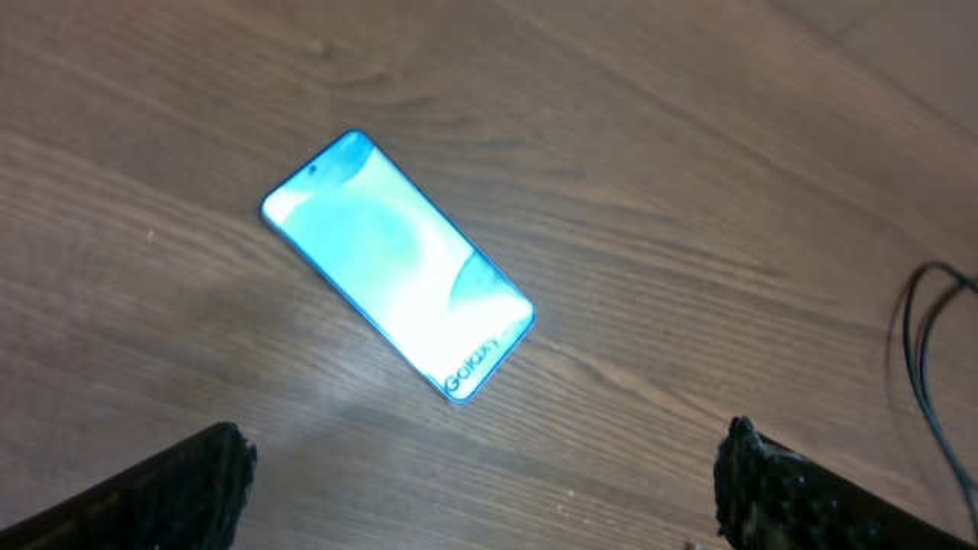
1. How far does the phone near (x=347, y=208) sit from the gripper fingertips?
210 millimetres
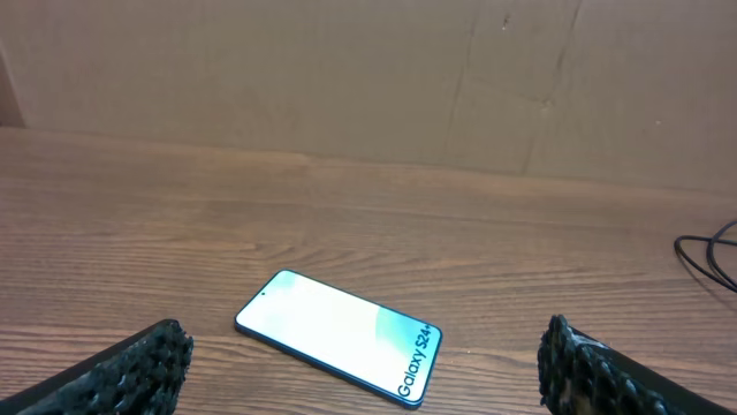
2. How far does the phone near (x=374, y=346) sit from the gripper fingertips?
207 millimetres
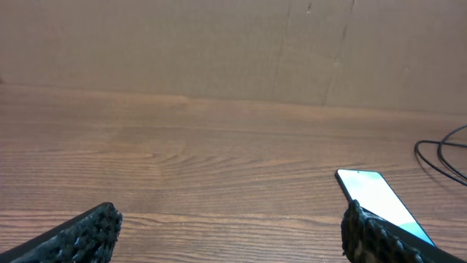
3. How far does the phone near (x=365, y=186) sit from the gripper fingertips?
338 millimetres
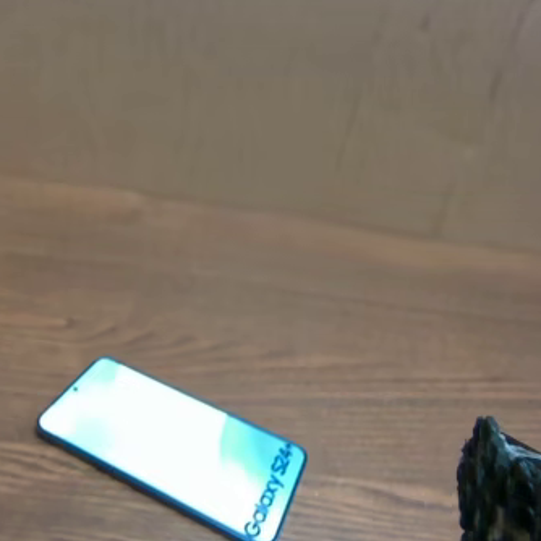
4. How far does the phone near (x=212, y=465) sit from the gripper fingertips?
233 millimetres
